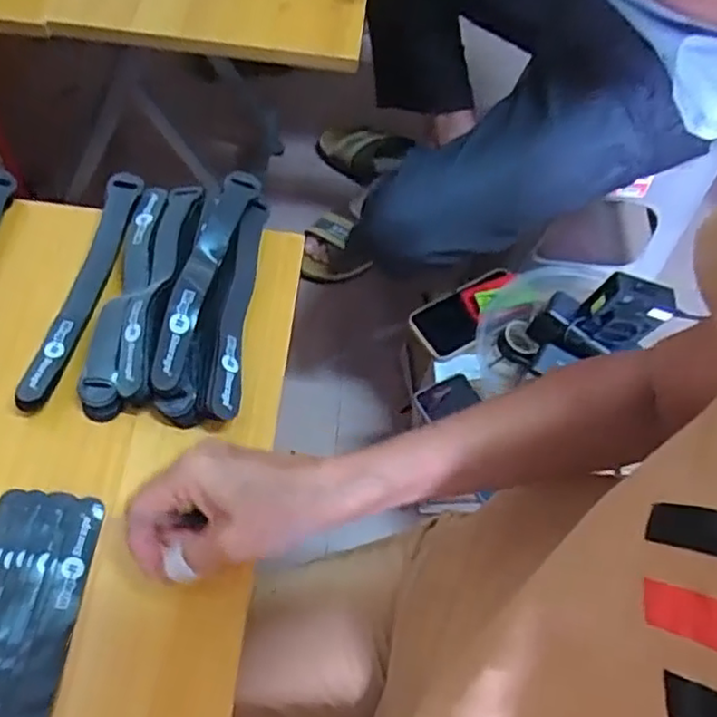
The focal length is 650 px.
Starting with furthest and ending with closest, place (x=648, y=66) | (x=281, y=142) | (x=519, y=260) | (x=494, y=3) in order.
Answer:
(x=281, y=142) → (x=519, y=260) → (x=494, y=3) → (x=648, y=66)

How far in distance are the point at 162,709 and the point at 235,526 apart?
0.15 metres

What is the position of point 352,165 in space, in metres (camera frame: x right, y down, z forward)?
(-0.018, -0.346, 1.229)

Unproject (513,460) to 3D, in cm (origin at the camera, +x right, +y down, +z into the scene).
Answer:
(8.6, 5.9, 37.8)

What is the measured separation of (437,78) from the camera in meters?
1.12

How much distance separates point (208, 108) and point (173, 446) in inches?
36.96

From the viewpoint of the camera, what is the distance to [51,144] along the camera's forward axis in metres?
1.25

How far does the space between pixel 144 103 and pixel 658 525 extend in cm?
91.5

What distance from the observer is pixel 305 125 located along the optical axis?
125.8 centimetres

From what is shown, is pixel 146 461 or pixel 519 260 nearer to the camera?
pixel 146 461

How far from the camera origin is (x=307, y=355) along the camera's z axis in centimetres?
103.8

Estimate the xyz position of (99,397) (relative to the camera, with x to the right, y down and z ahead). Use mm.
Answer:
(-172, 26, 416)

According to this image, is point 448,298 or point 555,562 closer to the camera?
point 555,562

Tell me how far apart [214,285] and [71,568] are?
0.21 meters

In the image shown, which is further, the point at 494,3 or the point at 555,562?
the point at 494,3

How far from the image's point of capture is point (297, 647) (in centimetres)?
44.9

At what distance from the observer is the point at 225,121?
1220 mm

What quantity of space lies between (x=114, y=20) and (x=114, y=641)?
92.5 centimetres

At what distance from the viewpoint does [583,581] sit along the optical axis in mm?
261

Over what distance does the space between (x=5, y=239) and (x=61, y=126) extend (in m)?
0.87

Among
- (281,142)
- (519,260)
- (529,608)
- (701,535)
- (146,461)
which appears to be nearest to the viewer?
(701,535)

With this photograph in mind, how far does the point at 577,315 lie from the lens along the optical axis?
2.703 ft

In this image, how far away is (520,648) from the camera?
11.07 inches
